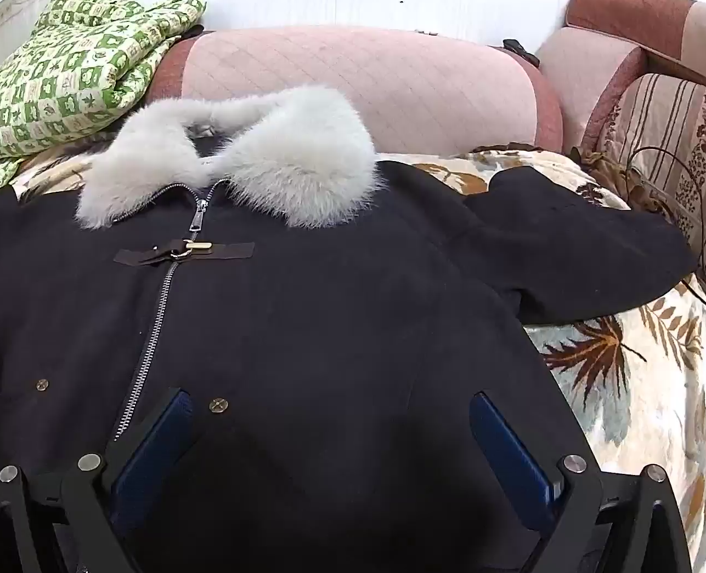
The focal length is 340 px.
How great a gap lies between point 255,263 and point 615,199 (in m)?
0.593

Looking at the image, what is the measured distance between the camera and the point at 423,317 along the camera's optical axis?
0.205 m

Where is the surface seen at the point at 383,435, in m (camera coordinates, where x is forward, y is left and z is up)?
(0.147, -0.015, -0.070)

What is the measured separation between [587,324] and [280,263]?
0.849 ft

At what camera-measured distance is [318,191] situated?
0.282 m

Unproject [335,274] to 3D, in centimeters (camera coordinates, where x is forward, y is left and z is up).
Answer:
(23.7, 1.2, 0.9)

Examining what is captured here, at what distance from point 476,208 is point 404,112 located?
308 mm

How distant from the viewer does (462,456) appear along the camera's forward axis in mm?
138

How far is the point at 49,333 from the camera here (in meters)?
0.163

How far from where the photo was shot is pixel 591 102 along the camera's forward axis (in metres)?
0.491

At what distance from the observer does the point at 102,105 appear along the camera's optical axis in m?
0.337

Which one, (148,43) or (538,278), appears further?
(148,43)

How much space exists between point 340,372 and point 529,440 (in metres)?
0.111

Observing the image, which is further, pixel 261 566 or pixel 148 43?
pixel 148 43

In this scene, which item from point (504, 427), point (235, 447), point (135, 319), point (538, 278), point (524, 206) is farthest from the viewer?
point (524, 206)

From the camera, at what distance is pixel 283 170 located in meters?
0.280

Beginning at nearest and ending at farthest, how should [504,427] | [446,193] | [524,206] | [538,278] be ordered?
[504,427], [538,278], [524,206], [446,193]

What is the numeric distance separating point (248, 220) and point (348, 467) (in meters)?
0.226

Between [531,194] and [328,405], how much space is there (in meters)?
0.248

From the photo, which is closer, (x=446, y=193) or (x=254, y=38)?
(x=446, y=193)

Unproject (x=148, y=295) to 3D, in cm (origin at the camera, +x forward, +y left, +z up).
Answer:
(21.5, 15.0, -0.6)

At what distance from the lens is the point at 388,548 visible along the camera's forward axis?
0.358 feet

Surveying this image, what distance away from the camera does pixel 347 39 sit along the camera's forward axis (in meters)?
0.456
